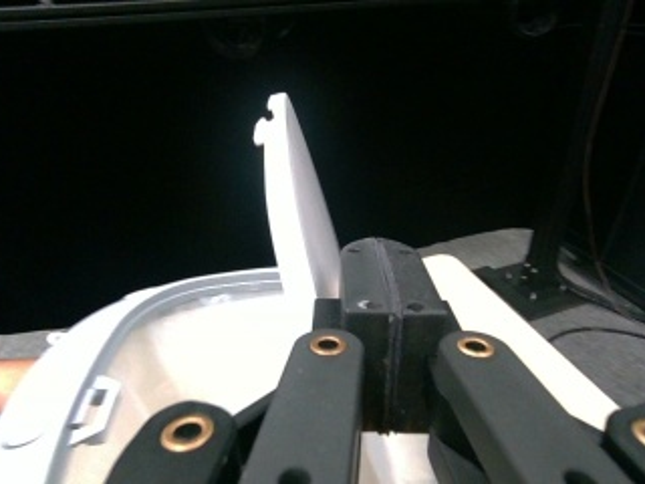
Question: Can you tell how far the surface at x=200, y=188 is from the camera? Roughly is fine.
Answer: about 1.2 m

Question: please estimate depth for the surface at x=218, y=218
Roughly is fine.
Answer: about 1.2 m

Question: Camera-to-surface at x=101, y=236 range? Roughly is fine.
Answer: about 1.2 m

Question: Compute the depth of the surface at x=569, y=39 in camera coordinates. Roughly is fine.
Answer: about 1.3 m

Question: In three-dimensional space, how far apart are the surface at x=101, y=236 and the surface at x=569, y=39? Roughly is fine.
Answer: about 1.5 m

